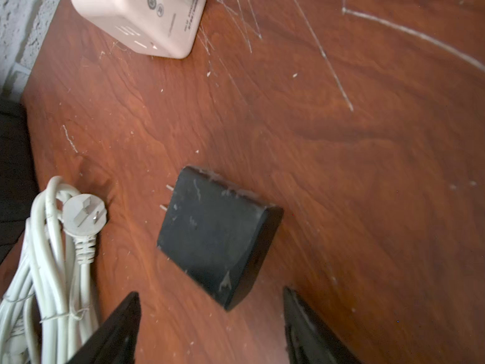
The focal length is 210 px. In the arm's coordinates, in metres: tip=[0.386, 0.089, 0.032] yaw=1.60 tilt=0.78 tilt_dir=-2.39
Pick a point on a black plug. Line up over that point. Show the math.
Black plug: pixel (216, 233)
Going straight down, the gripper lands at: (216, 304)
Error right in the picture ≈ 0.002 m
Error up in the picture ≈ 0.029 m
Picture right, in the arm's axes = (cos(yaw), sin(yaw)) = (cos(1.60), sin(1.60)) = (-0.029, 1.000)
Picture up, in the arm's axes = (-sin(yaw), cos(yaw)) = (-1.000, -0.029)
Move = error right × picture right + error up × picture up = 0.002 × (-0.029, 1.000) + 0.029 × (-1.000, -0.029) = (-0.029, 0.001) m
Target = tip + move = (0.386, 0.089) + (-0.029, 0.001) = (0.357, 0.090) m
Distance to move = √((-0.029)² + 0.001²) = 0.029 m
Lined up to begin with (within 0.02 m)? 0.029 ≥ 0.02, so no
